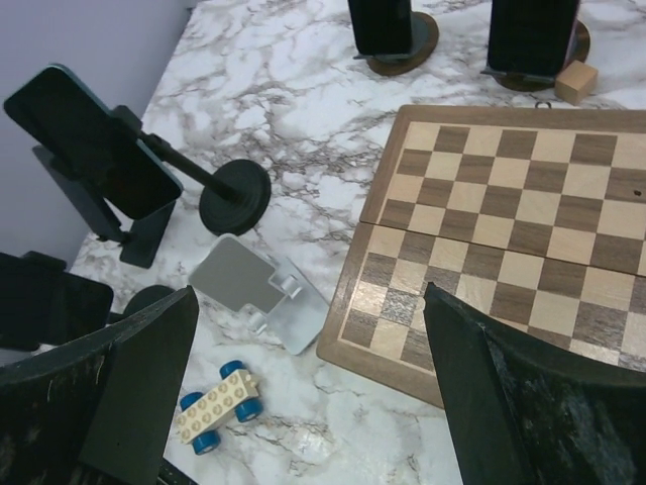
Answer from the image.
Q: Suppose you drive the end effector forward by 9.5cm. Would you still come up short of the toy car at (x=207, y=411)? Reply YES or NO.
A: NO
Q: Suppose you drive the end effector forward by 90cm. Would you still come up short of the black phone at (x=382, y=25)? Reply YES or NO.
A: NO
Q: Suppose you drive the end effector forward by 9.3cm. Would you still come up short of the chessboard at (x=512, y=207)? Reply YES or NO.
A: YES
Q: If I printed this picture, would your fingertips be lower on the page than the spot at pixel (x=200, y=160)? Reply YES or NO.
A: YES
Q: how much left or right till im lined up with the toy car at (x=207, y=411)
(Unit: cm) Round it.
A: left: 12cm
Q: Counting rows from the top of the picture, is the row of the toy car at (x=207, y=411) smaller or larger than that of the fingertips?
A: larger
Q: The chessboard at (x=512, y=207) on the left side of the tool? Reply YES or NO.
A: NO
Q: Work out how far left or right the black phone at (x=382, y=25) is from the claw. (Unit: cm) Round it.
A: right: 7cm
